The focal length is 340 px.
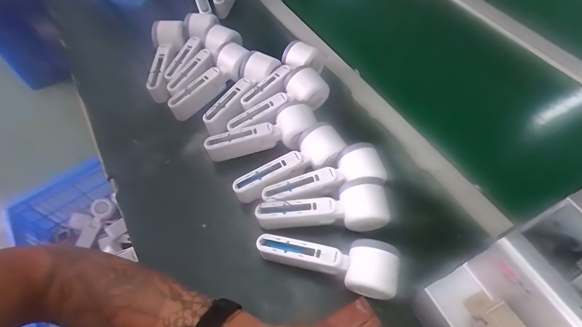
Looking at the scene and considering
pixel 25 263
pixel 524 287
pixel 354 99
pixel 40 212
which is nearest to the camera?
pixel 524 287

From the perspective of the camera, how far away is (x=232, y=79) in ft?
1.827

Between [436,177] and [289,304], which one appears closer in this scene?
[289,304]

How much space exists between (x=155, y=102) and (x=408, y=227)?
43.7cm

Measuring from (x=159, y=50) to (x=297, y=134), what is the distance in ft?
0.909

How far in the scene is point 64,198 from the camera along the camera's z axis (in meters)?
0.845

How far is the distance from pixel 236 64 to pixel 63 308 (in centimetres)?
39.4

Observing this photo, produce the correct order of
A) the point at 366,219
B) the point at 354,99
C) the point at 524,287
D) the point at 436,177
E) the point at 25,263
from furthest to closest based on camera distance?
the point at 354,99, the point at 436,177, the point at 366,219, the point at 25,263, the point at 524,287

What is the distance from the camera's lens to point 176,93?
1.743ft

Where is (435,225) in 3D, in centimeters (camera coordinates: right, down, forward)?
(19.0, 8.2, 44.4)

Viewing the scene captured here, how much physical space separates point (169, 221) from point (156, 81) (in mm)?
230

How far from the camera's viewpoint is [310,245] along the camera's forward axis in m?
0.397

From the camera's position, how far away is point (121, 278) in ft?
1.103

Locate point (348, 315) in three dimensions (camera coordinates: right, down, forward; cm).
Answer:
(6.1, 16.3, 36.1)

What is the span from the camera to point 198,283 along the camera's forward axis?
416 millimetres

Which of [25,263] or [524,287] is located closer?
[524,287]

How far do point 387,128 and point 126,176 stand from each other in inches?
15.71

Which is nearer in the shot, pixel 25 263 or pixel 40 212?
pixel 25 263

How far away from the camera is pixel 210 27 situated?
58.5cm

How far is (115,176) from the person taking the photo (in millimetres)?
497

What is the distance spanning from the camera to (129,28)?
60.9cm

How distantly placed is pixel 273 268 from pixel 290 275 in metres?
0.024

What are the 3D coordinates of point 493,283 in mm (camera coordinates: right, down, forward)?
(197, 116, 327)
